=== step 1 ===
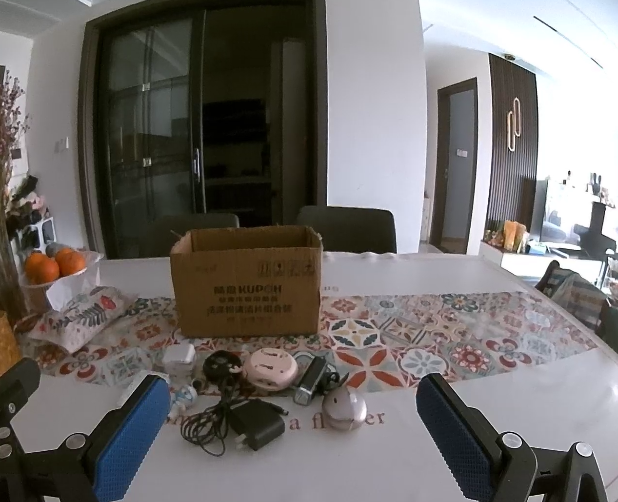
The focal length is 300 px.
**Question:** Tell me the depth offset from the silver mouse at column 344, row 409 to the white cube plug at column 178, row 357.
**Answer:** About 73mm.

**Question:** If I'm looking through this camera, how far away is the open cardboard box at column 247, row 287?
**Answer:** About 444mm.

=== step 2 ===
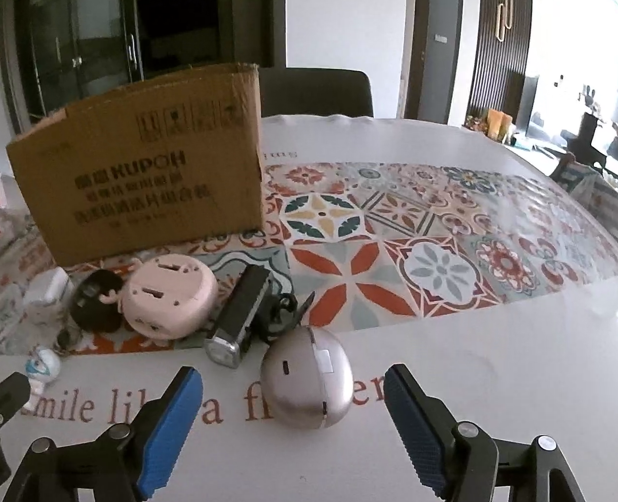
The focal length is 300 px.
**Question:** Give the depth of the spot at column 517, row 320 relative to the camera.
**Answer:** About 214mm.

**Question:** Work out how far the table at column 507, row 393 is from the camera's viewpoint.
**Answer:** About 162mm.

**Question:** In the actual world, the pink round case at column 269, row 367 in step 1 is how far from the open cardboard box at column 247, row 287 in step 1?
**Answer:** About 135mm.

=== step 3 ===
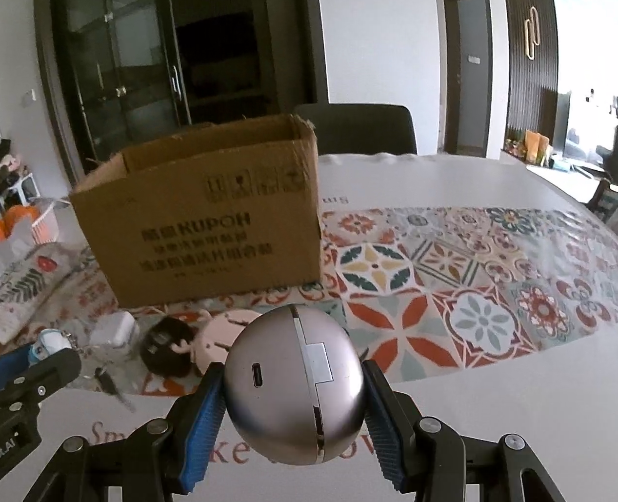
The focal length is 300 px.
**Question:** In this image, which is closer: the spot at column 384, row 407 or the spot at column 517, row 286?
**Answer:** The spot at column 384, row 407.

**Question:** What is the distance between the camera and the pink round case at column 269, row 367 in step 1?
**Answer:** About 354mm.

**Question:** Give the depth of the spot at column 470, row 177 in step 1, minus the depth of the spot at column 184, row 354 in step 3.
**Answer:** 2921mm.

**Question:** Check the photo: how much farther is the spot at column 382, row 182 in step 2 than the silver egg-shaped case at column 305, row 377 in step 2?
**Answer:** About 246mm.

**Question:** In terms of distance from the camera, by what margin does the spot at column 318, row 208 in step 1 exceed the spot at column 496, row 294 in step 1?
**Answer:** About 450mm.

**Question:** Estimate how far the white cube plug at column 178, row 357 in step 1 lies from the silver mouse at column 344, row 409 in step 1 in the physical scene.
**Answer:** About 235mm.

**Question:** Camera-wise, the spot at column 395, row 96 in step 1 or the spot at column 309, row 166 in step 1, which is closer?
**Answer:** The spot at column 395, row 96 in step 1.

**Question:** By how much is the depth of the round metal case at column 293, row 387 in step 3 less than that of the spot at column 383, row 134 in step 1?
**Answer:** 1523mm.

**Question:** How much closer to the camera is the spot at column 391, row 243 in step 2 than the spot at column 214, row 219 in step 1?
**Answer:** 658mm.

